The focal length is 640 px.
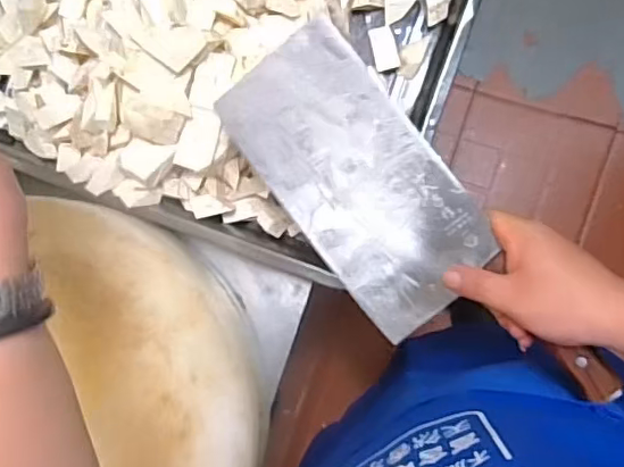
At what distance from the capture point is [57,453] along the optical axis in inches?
13.37

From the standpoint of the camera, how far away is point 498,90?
1.284 m

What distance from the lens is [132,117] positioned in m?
0.545

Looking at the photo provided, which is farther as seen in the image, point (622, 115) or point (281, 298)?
point (622, 115)

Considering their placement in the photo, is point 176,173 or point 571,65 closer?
point 176,173

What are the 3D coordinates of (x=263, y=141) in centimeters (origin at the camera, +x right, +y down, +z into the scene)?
(-3.8, -7.2, 49.9)

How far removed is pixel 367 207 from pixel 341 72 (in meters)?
0.104

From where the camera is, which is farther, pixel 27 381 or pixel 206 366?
pixel 206 366

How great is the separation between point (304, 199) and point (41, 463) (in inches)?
10.15

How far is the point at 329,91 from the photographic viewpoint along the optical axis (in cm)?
48.0

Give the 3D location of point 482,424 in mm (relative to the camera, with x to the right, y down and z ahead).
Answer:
(100, 112, 374)

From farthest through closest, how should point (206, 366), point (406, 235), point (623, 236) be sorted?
point (623, 236) → point (206, 366) → point (406, 235)

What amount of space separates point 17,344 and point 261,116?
247 millimetres

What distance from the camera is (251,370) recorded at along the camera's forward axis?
561mm

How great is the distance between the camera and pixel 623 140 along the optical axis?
49.13 inches

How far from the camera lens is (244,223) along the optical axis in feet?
1.979

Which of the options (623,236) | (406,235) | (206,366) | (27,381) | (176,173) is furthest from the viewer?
(623,236)

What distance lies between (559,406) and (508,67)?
1001 millimetres

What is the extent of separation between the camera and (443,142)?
1282 millimetres

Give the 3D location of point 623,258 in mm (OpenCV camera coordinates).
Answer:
(619, 50, 1259)

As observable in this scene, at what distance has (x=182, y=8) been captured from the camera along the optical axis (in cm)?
54.7

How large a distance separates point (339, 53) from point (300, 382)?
35.51 inches

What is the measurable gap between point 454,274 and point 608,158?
0.948 metres
